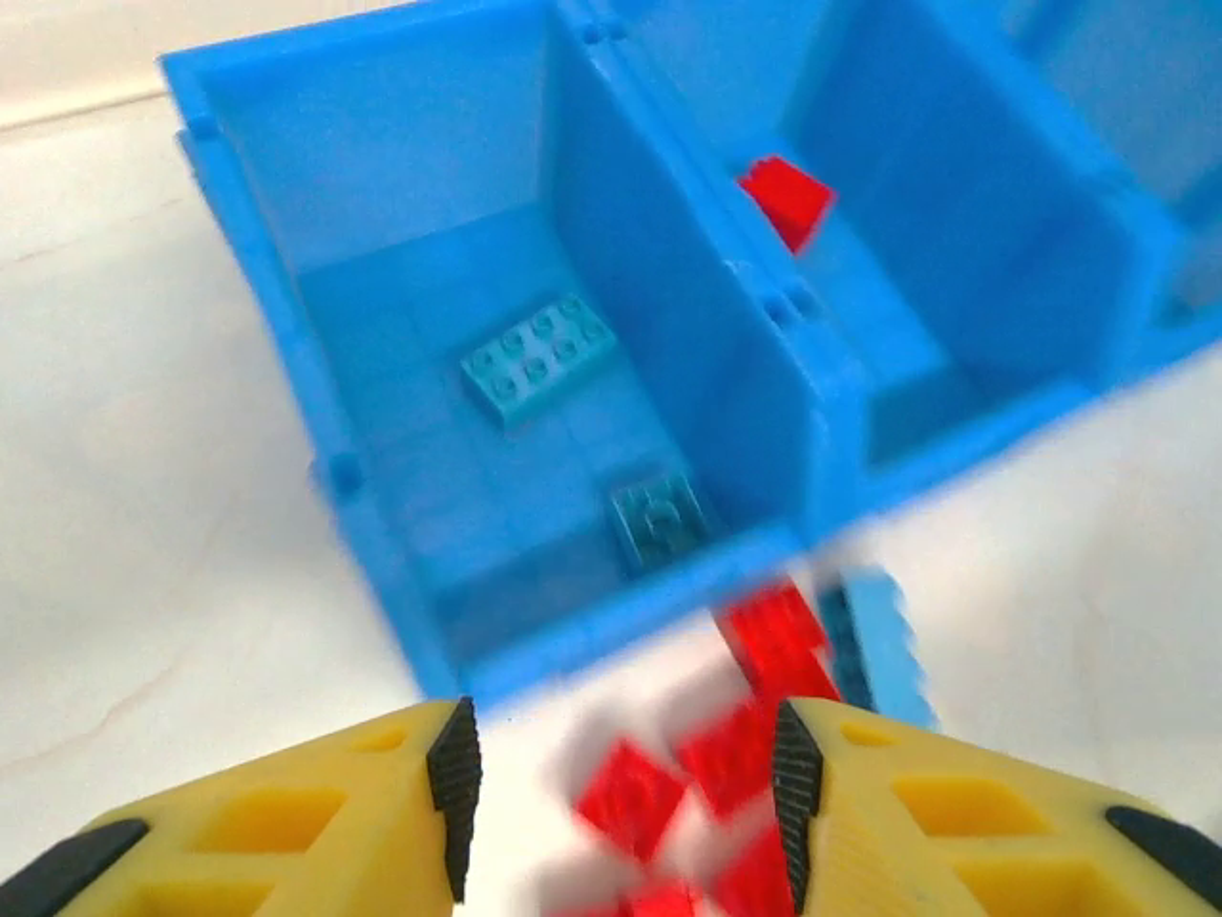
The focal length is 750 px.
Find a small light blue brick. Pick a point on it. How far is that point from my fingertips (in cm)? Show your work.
Where the fingertips would meet: at (624, 736), depth: about 9.4 cm
Small light blue brick: at (541, 358), depth: about 32.5 cm
Forward = object depth - fingertip depth = 32.5 - 9.4 = 23.1 cm
Right of the fingertips: about -3.2 cm
Down from the fingertips: about -7.8 cm
Distance = sqrt(forward^2 + right^2 + down^2) = sqrt(23.1^2 + (-3.2)^2 + (-7.8)^2) = 24.6 cm
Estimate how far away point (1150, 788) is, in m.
0.308
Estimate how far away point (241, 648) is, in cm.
28.4
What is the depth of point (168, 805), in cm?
6.6
